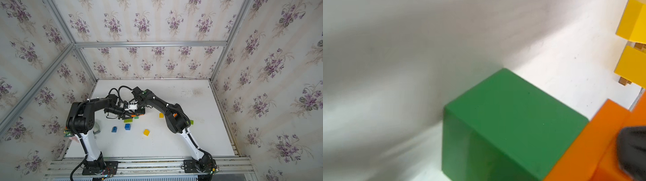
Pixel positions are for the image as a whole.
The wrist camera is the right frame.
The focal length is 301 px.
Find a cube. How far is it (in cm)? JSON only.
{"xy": [506, 138], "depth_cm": 9.7}
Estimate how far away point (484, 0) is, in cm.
9.1
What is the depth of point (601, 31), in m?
0.22
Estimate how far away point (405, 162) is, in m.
0.09
